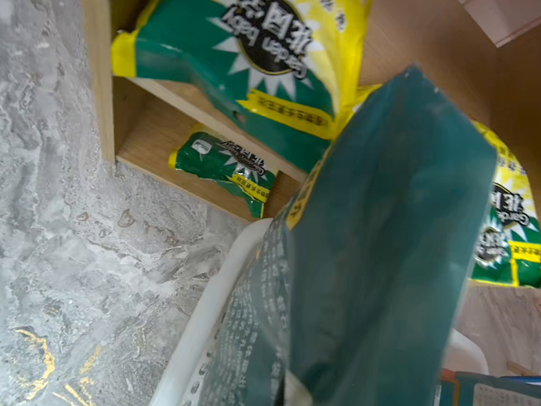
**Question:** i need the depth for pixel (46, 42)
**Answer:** 12.1 inches

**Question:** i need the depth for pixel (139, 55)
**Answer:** 5.8 inches

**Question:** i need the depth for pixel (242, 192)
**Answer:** 12.1 inches

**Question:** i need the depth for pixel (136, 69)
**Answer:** 6.1 inches

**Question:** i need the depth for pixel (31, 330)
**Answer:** 10.5 inches

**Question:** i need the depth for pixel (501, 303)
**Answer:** 21.0 inches

